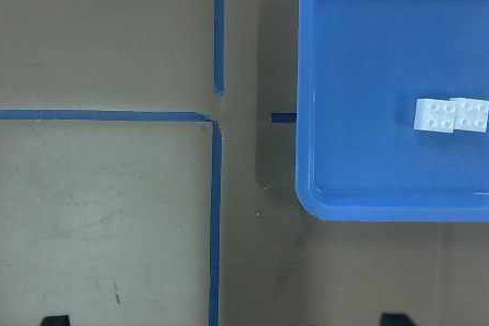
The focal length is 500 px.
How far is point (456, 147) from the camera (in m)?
0.526
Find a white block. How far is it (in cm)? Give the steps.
Pixel: (436, 114)
Endpoints: (415, 113), (455, 117)
Span in pixels = √((455 − 415)² + (117 − 113)²) = 40 px
True span ≈ 3.8 cm
Depth = focal length × true span / span in pixels = 500 × 3.8 / 40 = 47.5 cm
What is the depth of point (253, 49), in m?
0.519
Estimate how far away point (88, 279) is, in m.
0.531
